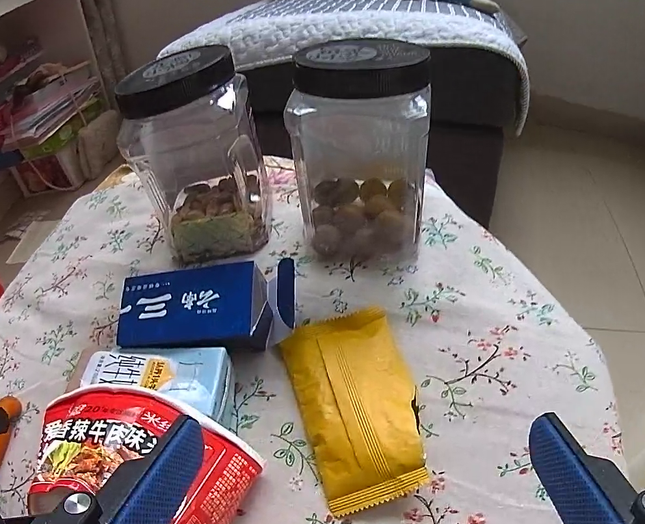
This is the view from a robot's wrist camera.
distance from the yellow wrapper at [356, 404] to the point at [110, 110]?
[A] 1.899m
[B] 0.886m
[C] 2.779m
[D] 1.297m

D

What's the depth of the floral tablecloth at [499, 300] in this frame?
[A] 0.159m
[B] 0.289m

B

Checking: how far is the point at [272, 469] from my camera right now?
[A] 0.213m
[B] 0.447m

A

In this picture, how far from the camera is the point at [132, 475]?
[A] 0.038m
[B] 0.324m
[C] 0.159m
[D] 0.078m

D

Along the viewing direction, how far away is the point at [588, 146]?
[A] 0.092m
[B] 0.200m
[C] 0.432m
[D] 0.935m

D

What depth would a depth sensor at the camera report for the yellow wrapper at [356, 404]?
[A] 0.333m
[B] 0.218m

B

Quick one: the point at [367, 267] or the point at [179, 348], which is farther out from the camera?
[A] the point at [179, 348]
[B] the point at [367, 267]

B

